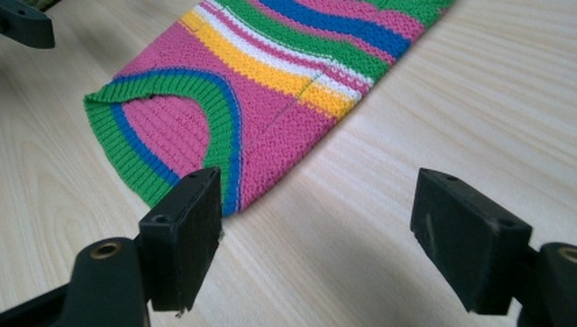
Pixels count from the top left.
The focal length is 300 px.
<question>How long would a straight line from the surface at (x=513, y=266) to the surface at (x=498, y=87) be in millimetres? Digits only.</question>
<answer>118</answer>
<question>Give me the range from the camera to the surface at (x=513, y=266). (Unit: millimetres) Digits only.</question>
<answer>64</answer>
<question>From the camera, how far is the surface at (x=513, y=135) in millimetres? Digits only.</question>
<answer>136</answer>
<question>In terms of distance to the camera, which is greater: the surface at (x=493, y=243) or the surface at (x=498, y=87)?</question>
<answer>surface at (x=498, y=87)</answer>
